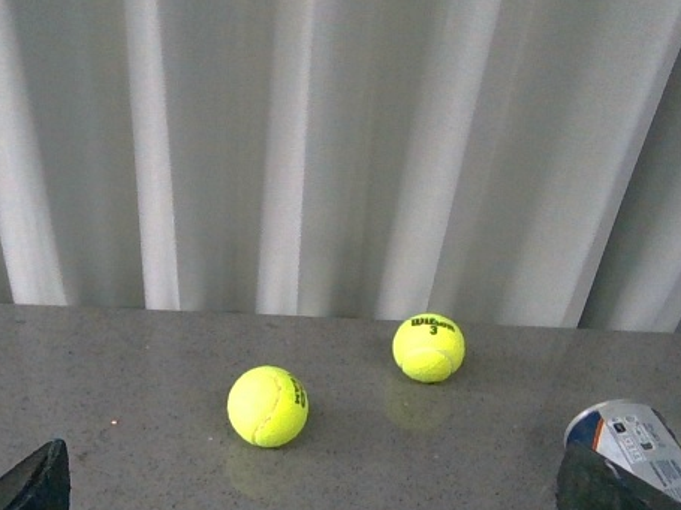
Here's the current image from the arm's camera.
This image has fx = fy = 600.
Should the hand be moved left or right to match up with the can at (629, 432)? Right
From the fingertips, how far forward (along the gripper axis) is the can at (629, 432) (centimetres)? 23.0 centimetres
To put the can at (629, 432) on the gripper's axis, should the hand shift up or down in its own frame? Down
